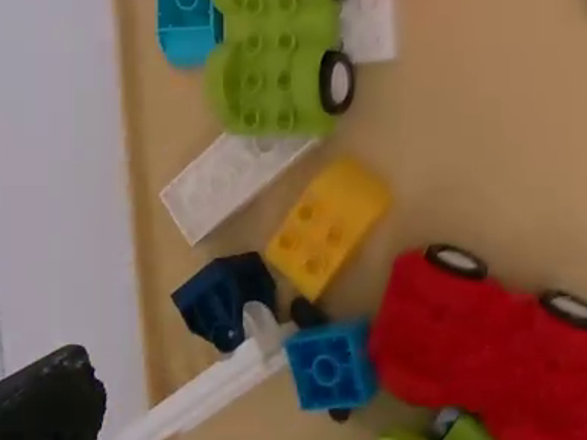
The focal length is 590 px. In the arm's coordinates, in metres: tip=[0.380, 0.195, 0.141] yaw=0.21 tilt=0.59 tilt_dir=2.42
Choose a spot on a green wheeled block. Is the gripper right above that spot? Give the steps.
Green wheeled block: at (270, 25)
Going straight down, the gripper lands at: (527, 249)
Offset right in the image ≈ -0.101 m
Offset up in the image ≈ 0.096 m
Image right, in the arm's axes = (cos(yaw), sin(yaw)) = (cos(0.21), sin(0.21)) = (0.978, 0.208)
Image up, in the arm's axes = (-sin(yaw), cos(yaw)) = (-0.208, 0.978)
Move = offset right × image right + offset up × image up = -0.101 × (0.978, 0.208) + 0.096 × (-0.208, 0.978) = (-0.119, 0.073) m
New position = tip + move = (0.380, 0.195) + (-0.119, 0.073) = (0.261, 0.268) m
Distance to move = √((-0.119)² + 0.073²) = 0.140 m
Lined up (within 0.02 m)? 0.140 ≥ 0.02, so no
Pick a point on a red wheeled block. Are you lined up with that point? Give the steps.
Red wheeled block: at (493, 351)
Going straight down, the gripper lands at: (527, 249)
Offset right in the image ≈ -0.010 m
Offset up in the image ≈ -0.036 m
Image right, in the arm's axes = (cos(yaw), sin(yaw)) = (cos(0.21), sin(0.21)) = (0.978, 0.208)
Image up, in the arm's axes = (-sin(yaw), cos(yaw)) = (-0.208, 0.978)
Move = offset right × image right + offset up × image up = -0.010 × (0.978, 0.208) + (-0.036) × (-0.208, 0.978) = (-0.002, -0.037) m
New position = tip + move = (0.380, 0.195) + (-0.002, -0.037) = (0.378, 0.158) m
Distance to move = √((-0.002)² + (-0.037)²) = 0.037 m
Lined up (within 0.02 m)? 0.037 ≥ 0.02, so no
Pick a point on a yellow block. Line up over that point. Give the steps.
Yellow block: at (329, 226)
Going straight down, the gripper lands at: (527, 249)
Offset right in the image ≈ -0.080 m
Offset up in the image ≈ 0.010 m
Image right, in the arm's axes = (cos(yaw), sin(yaw)) = (cos(0.21), sin(0.21)) = (0.978, 0.208)
Image up, in the arm's axes = (-sin(yaw), cos(yaw)) = (-0.208, 0.978)
Move = offset right × image right + offset up × image up = -0.080 × (0.978, 0.208) + 0.010 × (-0.208, 0.978) = (-0.080, -0.007) m
New position = tip + move = (0.380, 0.195) + (-0.080, -0.007) = (0.300, 0.188) m
Distance to move = √((-0.080)² + (-0.007)²) = 0.080 m
Lined up before the move (within 0.02 m)? 0.080 ≥ 0.02, so no
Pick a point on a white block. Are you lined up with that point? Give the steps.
White block: at (235, 184)
Going straight down, the gripper lands at: (527, 249)
Offset right in the image ≈ -0.131 m
Offset up in the image ≈ 0.028 m
Image right, in the arm's axes = (cos(yaw), sin(yaw)) = (cos(0.21), sin(0.21)) = (0.978, 0.208)
Image up, in the arm's axes = (-sin(yaw), cos(yaw)) = (-0.208, 0.978)
Move = offset right × image right + offset up × image up = -0.131 × (0.978, 0.208) + 0.028 × (-0.208, 0.978) = (-0.134, 0.000) m
New position = tip + move = (0.380, 0.195) + (-0.134, 0.000) = (0.246, 0.195) m
Distance to move = √((-0.134)² + 0.000²) = 0.134 m
Lined up (within 0.02 m)? 0.134 ≥ 0.02, so no
